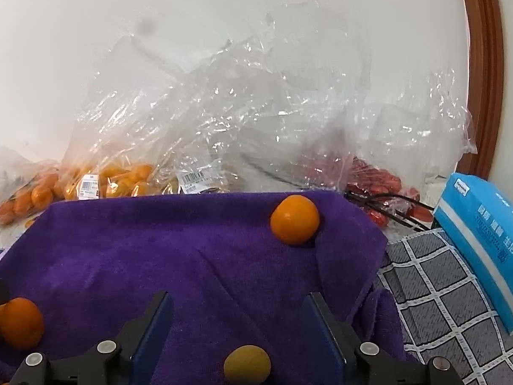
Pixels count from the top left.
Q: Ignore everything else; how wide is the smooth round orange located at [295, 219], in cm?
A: roughly 3.8 cm
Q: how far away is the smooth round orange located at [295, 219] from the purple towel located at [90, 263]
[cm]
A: roughly 19.2 cm
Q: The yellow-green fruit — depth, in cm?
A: roughly 12.3 cm
